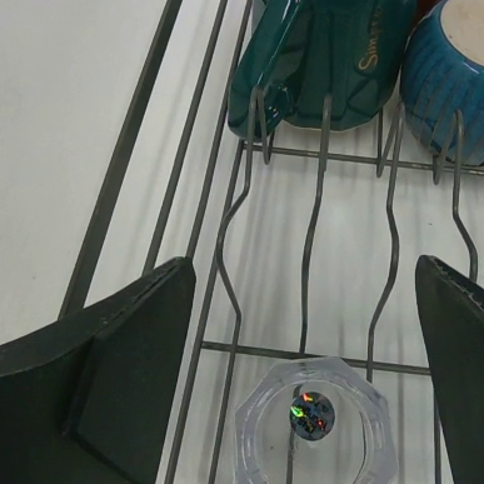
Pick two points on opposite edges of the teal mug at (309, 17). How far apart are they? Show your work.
True size ≈ 7.6 cm
Edge pixels: (252, 7), (407, 35)
Size in pixels = √((407 - 252)² + (35 - 7)²) = 158 px
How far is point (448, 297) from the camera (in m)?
0.11
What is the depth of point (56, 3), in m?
0.34
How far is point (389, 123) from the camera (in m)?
0.30
